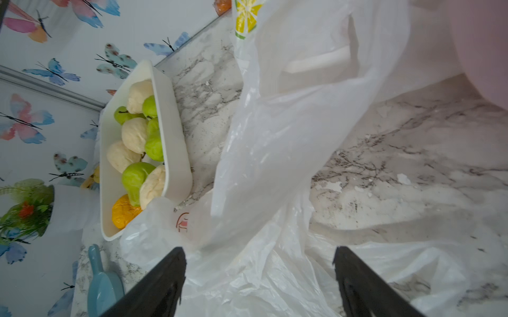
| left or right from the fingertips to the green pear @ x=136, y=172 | Left |
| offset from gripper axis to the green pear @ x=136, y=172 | Left: 9.9 inches / down: 4.1 inches |
